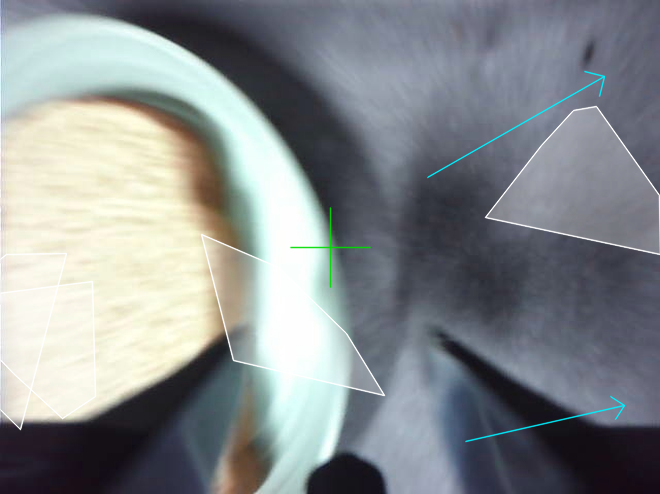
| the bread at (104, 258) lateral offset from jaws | left 87 mm |
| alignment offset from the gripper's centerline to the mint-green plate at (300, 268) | left 13 mm, up 6 mm |
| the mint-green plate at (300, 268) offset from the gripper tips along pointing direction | 34 mm |
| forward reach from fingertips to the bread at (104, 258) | 46 mm |
